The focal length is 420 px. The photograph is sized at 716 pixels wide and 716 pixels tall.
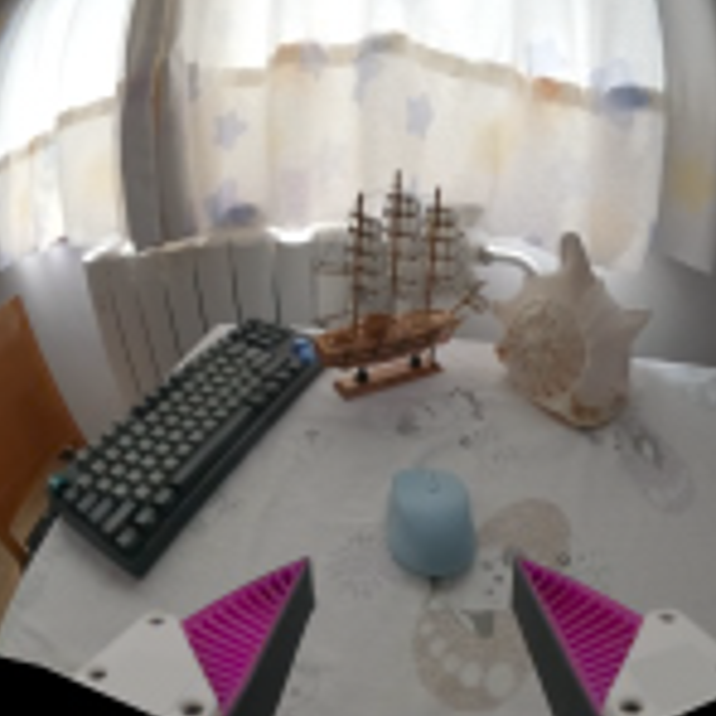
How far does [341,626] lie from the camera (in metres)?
0.235

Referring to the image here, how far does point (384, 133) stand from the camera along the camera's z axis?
1.940 feet

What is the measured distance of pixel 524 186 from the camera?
59.6cm

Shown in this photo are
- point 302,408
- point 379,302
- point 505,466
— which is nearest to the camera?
point 505,466

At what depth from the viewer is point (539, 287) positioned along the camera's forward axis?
0.437m

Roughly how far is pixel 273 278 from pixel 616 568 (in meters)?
0.681

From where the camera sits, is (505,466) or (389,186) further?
(389,186)

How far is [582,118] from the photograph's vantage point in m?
0.513

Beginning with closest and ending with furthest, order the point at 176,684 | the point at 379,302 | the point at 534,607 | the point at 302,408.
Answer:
1. the point at 176,684
2. the point at 534,607
3. the point at 379,302
4. the point at 302,408

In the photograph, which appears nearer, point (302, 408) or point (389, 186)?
point (302, 408)

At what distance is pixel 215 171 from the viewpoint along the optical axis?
717 millimetres

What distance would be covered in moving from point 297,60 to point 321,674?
0.770 metres

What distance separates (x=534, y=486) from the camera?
339 millimetres

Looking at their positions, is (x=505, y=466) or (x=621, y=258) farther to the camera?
(x=621, y=258)

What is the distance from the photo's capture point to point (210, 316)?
0.810 meters

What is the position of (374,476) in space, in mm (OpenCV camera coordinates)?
(13, 102, 358)

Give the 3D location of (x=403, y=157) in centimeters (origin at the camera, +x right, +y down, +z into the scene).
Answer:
(6.3, -32.3, 62.2)

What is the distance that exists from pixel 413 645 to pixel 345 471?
0.171 m

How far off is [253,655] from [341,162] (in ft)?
2.324

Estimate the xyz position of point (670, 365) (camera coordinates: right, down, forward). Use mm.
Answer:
(472, -2, 520)

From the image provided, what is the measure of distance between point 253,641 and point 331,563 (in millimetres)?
202

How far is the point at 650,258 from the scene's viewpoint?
67.1 centimetres

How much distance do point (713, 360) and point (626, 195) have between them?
1.693 ft
